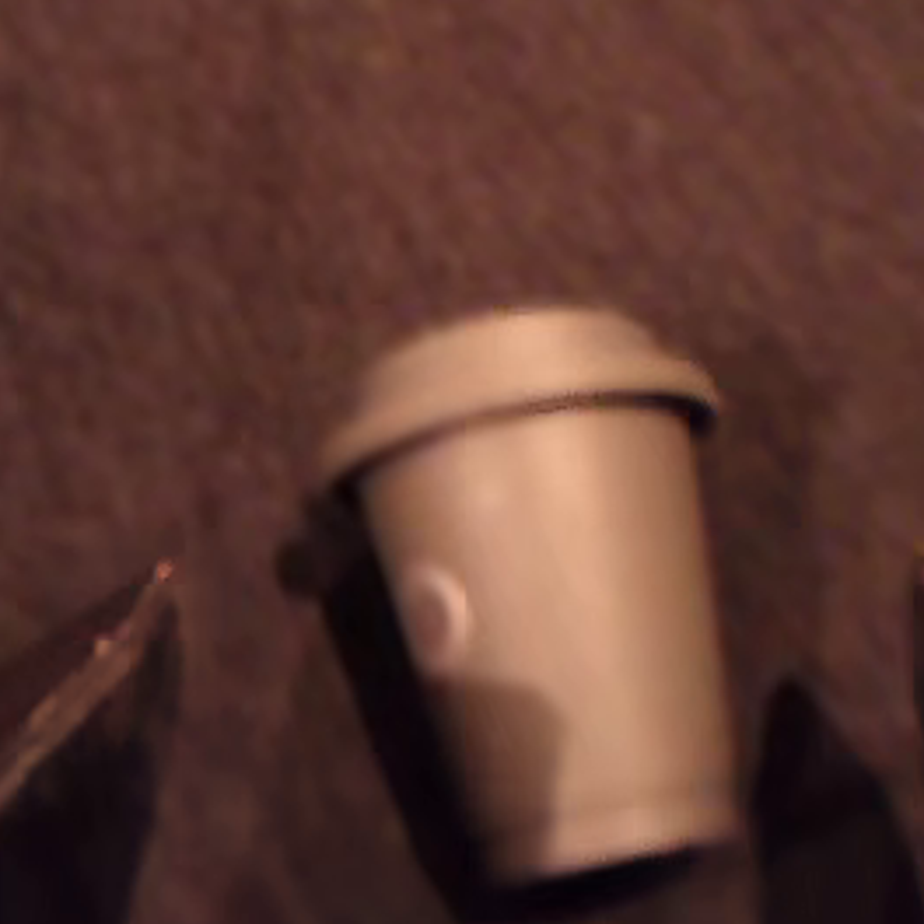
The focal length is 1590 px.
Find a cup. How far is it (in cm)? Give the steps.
Location: (516, 449)
Edges: (493, 318), (612, 862)
Size in the image = sqrt((612 - 493)^2 + (862 - 318)^2) = 557 px
True size: about 4.2 cm
Depth = focal length * true size / size in the image = 1590 * 4.2 / 557 = 12.0 cm
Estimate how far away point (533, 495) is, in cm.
12.4
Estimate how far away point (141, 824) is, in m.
0.121
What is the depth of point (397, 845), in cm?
13.6
